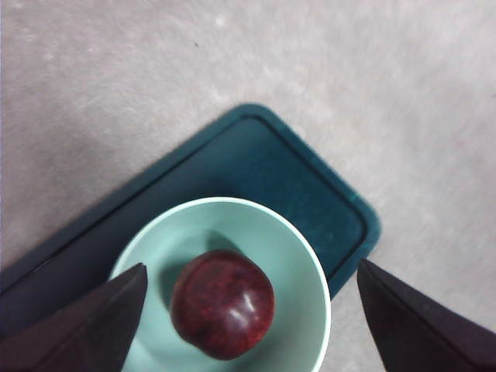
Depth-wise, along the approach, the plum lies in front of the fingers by 5.5cm.
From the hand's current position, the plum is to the left.
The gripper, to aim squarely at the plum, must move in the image down.
